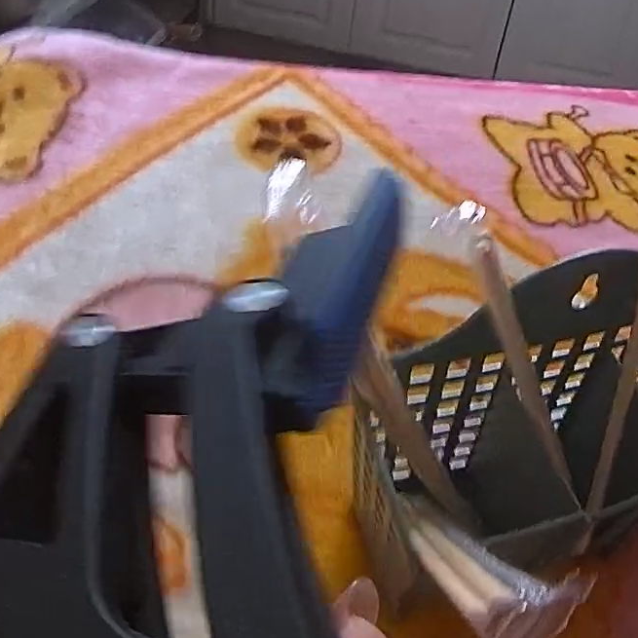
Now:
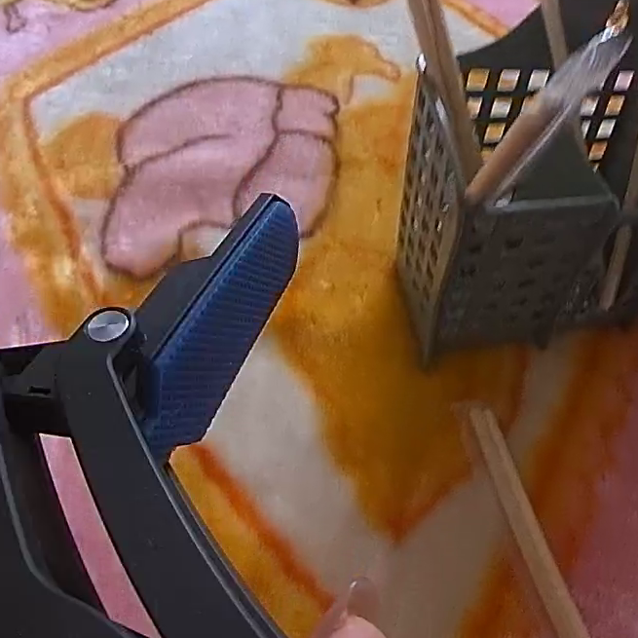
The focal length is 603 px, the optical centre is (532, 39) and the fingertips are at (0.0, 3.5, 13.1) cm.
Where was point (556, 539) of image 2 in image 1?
out of view
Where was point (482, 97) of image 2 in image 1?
[427, 391]
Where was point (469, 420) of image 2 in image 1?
out of view
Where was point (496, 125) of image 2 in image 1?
[444, 420]
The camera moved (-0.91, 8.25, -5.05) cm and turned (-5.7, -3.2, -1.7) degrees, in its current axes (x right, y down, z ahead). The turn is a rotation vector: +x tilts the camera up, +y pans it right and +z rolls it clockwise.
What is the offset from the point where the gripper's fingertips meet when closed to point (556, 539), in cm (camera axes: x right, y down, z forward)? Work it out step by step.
Same point in image 1: out of view, so can't triangulate
Depth by eye ≈ 17.9 cm
Right of the camera ≈ 1.0 cm
Down from the camera ≈ 20.0 cm
Offset = (right, down, depth) − fingertips = (1.0, 20.0, 17.9) − (0.0, 3.5, 13.1) = (1.0, 16.5, 4.8) cm
Would closing now pinch that exact spot? no
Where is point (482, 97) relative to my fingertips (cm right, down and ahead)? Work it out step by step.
Same point in image 1: (427, 391)
Lens distortion: too large to triangulate
Depth by eye ≈ 26.0 cm
Right of the camera = (x − centre x) × depth / focal length = (482 − 532) × 26.0 / 603 = -2.2 cm
Down from the camera = (y − centre y) × depth / focal length = (97 − 39) × 26.0 / 603 = 2.5 cm
Offset = (right, down, depth) − fingertips = (-2.2, 2.5, 26.0) − (0.0, 3.5, 13.1) = (-2.2, -1.0, 12.9) cm
Would closing now pinch that exact spot? no
